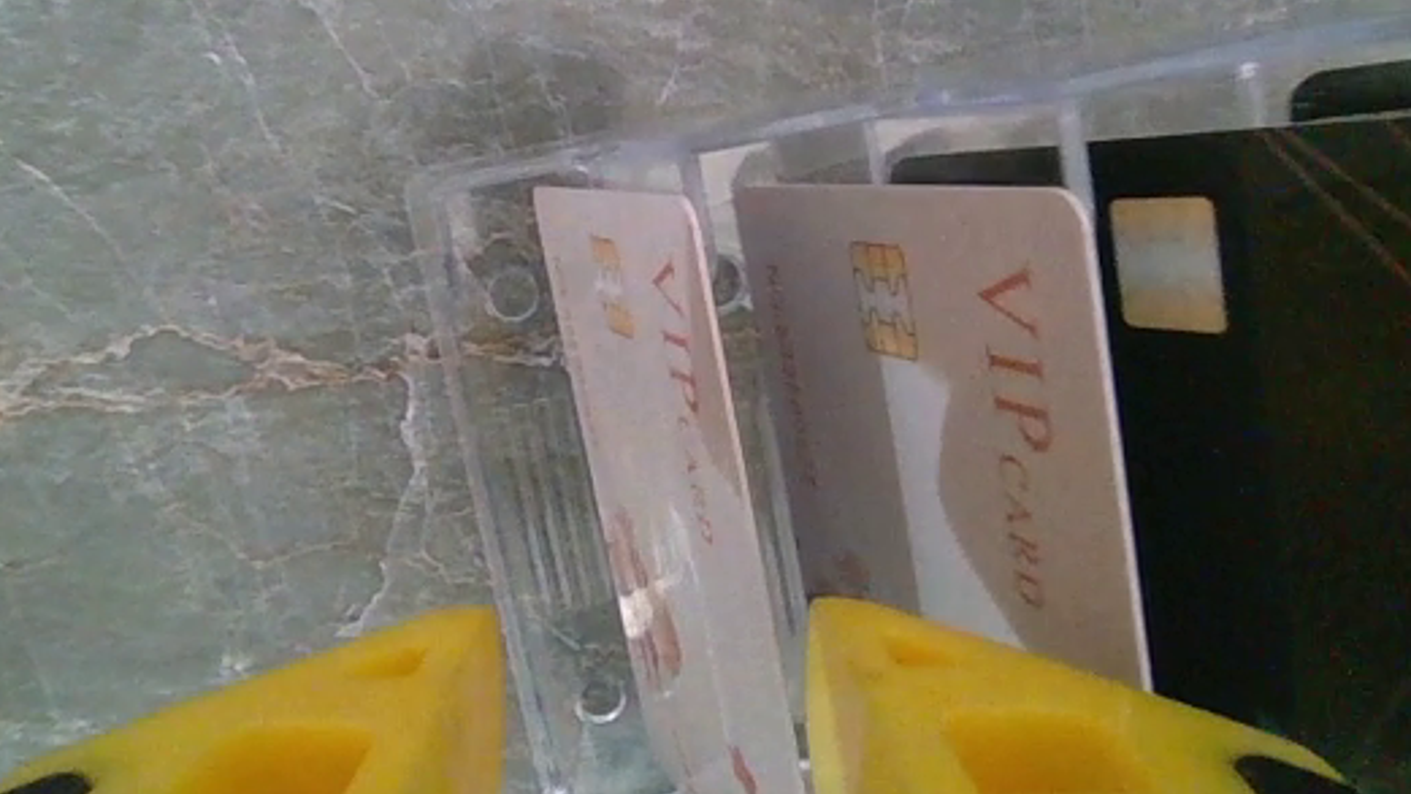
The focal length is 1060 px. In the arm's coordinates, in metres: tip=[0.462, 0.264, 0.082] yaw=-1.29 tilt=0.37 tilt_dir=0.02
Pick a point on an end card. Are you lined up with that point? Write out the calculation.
End card: at (643, 394)
Spot straight below the gripper: (625, 529)
Gap right in the picture ≈ 0.001 m
Gap up in the picture ≈ 0.017 m
Picture right, in the arm's axes = (cos(yaw), sin(yaw)) = (cos(-1.29), sin(-1.29)) = (0.277, -0.961)
Picture up, in the arm's axes = (-sin(yaw), cos(yaw)) = (0.961, 0.277)
Move = gap right × picture right + gap up × picture up = 0.001 × (0.277, -0.961) + 0.017 × (0.961, 0.277) = (0.017, 0.004) m
Goal = tip + move = (0.462, 0.264) + (0.017, 0.004) = (0.479, 0.268) m
Length of the move = √(0.017² + 0.004²) = 0.017 m
Lined up (within 0.02 m)? 0.017 < 0.02, so yes
